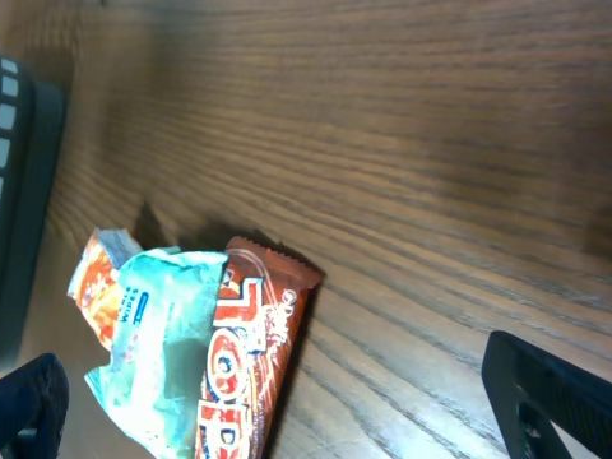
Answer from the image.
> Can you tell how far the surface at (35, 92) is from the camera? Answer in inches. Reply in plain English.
Along the camera's viewing axis, the surface at (35, 92) is 14.4 in out.
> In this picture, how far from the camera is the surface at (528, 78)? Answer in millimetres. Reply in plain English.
The distance between the lens and the surface at (528, 78) is 143 mm.
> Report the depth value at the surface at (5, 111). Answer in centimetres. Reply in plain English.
The surface at (5, 111) sits 34.2 cm from the camera.
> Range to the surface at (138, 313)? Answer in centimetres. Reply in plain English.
The z-distance from the camera to the surface at (138, 313) is 19.9 cm.
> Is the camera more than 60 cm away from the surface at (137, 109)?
no
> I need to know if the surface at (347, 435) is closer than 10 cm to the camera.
no
